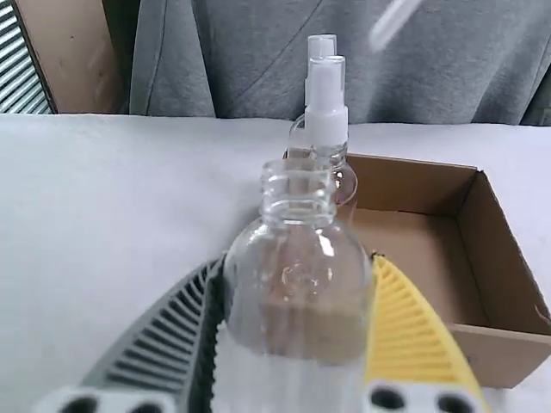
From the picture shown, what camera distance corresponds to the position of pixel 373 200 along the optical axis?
1.186 feet

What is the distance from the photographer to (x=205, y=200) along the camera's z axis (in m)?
0.385

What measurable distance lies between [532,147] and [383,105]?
19.0cm

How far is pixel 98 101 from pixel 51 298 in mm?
1184

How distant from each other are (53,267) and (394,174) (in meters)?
0.289

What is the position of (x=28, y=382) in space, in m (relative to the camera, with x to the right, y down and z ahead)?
(-0.145, 0.101, 0.227)

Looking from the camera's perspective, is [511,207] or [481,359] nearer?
[481,359]

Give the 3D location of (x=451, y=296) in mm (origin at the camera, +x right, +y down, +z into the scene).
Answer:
(134, 66, 299)

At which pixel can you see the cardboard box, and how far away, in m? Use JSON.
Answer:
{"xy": [492, 249], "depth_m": 0.293}

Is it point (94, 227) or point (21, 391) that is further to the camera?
point (94, 227)

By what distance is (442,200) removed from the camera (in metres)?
0.350

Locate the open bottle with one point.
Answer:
(297, 301)

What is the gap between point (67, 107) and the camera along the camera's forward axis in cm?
113.2

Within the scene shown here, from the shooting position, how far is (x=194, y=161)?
443 millimetres

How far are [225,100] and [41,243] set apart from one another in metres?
0.281

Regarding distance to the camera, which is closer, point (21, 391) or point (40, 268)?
point (21, 391)

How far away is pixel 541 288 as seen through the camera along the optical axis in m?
0.307

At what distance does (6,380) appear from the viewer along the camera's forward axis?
22.8 cm

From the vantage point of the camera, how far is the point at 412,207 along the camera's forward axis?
0.361 m
